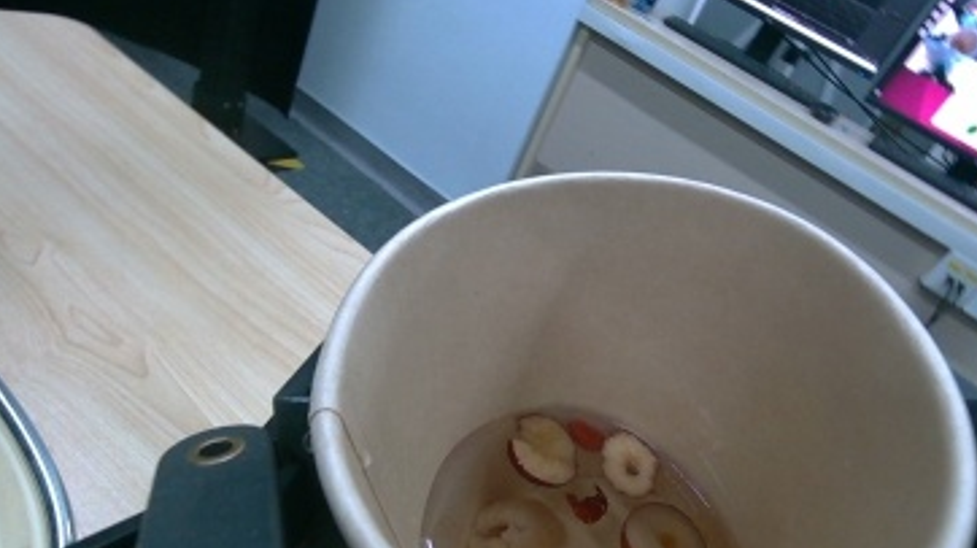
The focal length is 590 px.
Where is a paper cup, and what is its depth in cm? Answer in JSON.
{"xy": [738, 319], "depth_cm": 10.4}
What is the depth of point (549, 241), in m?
0.105
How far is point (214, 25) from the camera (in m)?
1.443
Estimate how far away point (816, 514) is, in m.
0.088
